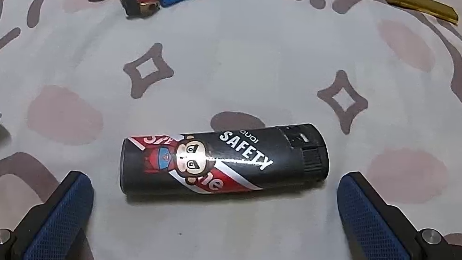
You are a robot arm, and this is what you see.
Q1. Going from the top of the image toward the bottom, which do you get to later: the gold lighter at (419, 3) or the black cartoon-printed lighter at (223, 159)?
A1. The black cartoon-printed lighter.

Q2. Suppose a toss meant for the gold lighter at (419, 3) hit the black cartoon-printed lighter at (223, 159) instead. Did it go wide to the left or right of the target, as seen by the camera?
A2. Left.

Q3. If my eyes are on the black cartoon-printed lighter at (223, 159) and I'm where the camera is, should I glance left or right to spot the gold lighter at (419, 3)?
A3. Right.

